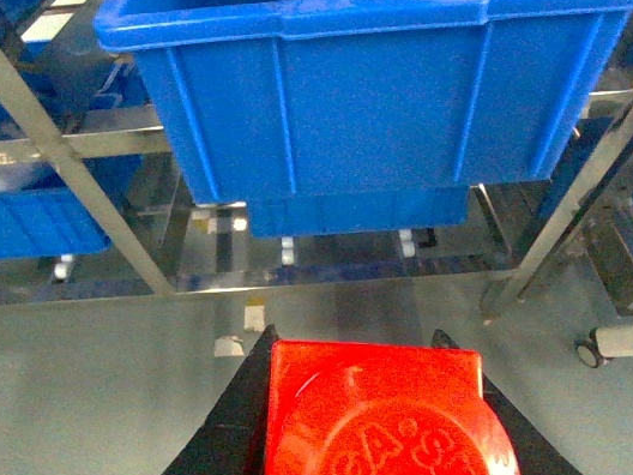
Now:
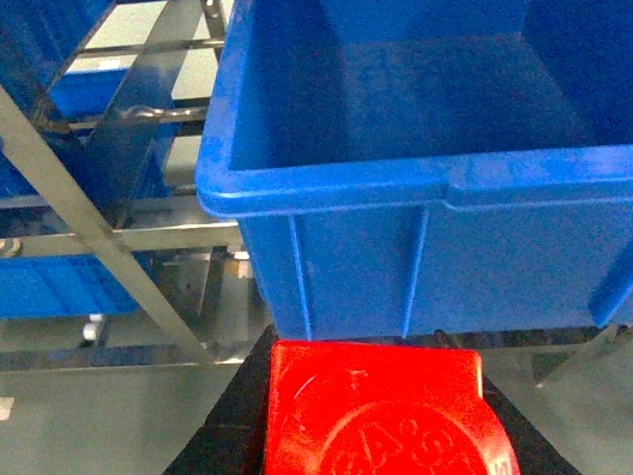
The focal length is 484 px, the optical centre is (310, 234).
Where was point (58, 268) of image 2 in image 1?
[28, 206]
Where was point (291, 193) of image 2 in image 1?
[164, 27]
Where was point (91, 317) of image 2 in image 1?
[63, 258]
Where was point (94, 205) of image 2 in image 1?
[42, 106]
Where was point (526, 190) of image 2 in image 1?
[339, 17]
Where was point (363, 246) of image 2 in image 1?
[236, 87]
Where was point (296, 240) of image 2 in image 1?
[180, 79]
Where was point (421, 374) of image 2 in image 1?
on the gripper
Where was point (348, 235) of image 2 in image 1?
[221, 75]
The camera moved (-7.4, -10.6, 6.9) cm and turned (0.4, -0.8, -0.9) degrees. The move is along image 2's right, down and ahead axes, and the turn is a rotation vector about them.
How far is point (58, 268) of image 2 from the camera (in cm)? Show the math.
In image 1: (28, 206)
Lens distortion: small
Corrected for the turn = (28, 206) rotated by (-0.4, 0.8, 0.9) degrees = (38, 205)
Disparity in y = 205 - 268 = -63 px
Pixels from centre = 205 - 234 = -29 px
Depth = (focal length × move down - pixels from centre × move ahead) / disparity = (484 × (-10.6) - (-29) × 6.9) / (-63) = (-5130.4 - (-200.1)) / (-63) = -4930.3 / (-63) = 78.3 cm
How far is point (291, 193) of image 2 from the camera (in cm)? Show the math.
In image 1: (164, 27)
Lens distortion: small
Corrected for the turn = (164, 27) rotated by (-0.4, 0.8, 0.9) degrees = (175, 30)
Disparity in y = 30 - 193 = -163 px
Pixels from centre = 30 - 234 = -204 px
Depth = (focal length × move down - pixels from centre × move ahead) / disparity = (484 × (-10.6) - (-204) × 6.9) / (-163) = (-5130.4 - (-1407.6)) / (-163) = -3722.8 / (-163) = 22.8 cm
